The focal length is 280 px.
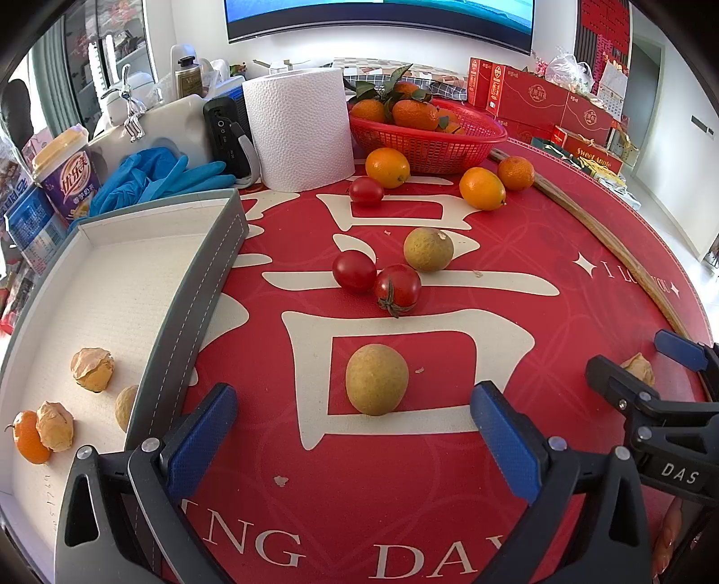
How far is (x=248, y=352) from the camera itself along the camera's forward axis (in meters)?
0.13

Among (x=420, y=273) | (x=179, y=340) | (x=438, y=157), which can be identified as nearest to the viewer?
(x=179, y=340)

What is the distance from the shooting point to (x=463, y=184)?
0.18 metres

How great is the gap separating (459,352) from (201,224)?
19.0cm

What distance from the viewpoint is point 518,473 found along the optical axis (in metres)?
0.06

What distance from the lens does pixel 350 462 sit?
0.320 ft

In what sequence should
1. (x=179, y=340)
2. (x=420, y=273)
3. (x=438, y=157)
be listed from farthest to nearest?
1. (x=438, y=157)
2. (x=420, y=273)
3. (x=179, y=340)

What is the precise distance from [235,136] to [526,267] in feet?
0.84

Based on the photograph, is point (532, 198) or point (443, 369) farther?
point (532, 198)

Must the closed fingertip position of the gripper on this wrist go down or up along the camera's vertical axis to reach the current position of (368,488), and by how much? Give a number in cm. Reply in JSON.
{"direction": "down", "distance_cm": 3.6}

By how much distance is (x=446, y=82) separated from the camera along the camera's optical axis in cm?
104.9

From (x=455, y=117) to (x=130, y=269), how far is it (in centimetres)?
34.6

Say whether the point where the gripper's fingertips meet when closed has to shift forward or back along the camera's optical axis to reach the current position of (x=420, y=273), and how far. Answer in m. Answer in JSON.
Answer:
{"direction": "forward", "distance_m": 0.024}

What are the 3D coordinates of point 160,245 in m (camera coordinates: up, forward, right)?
(0.048, 0.177, -0.153)

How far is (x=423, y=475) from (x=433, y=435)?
0.02 metres

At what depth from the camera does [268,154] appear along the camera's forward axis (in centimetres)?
18.7

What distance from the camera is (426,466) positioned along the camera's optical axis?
9.5 centimetres

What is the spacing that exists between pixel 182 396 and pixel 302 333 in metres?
0.07

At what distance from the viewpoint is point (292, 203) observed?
20.0 centimetres

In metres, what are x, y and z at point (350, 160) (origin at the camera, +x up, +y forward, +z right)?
(0.125, 0.213, -0.002)

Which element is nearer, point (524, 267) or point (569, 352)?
point (569, 352)

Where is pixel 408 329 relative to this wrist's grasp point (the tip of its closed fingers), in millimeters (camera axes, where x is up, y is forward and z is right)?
(23, 2, 27)

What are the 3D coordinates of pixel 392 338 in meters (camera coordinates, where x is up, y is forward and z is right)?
(-0.015, 0.130, 0.019)

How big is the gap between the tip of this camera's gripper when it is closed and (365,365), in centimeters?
3.5

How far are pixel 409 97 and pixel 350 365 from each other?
9.26 inches

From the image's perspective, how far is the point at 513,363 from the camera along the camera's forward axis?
119mm

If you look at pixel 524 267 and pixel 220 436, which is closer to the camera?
pixel 220 436
